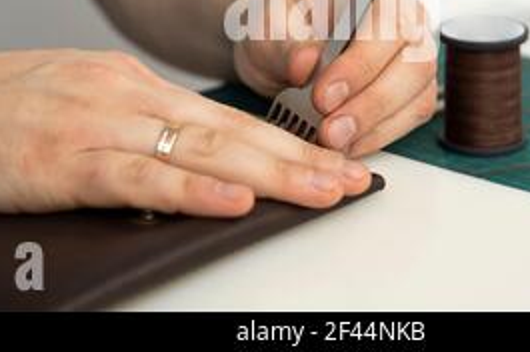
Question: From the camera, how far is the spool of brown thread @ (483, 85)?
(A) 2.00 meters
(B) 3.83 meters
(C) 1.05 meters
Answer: C

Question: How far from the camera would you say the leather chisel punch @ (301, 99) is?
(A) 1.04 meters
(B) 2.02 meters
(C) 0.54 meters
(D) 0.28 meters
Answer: A

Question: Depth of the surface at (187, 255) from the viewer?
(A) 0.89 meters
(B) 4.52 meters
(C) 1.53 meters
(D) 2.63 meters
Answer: A

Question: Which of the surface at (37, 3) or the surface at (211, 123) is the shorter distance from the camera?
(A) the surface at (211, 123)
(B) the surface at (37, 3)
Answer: A

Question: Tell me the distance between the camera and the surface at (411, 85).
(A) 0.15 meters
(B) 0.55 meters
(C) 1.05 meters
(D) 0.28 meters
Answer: C

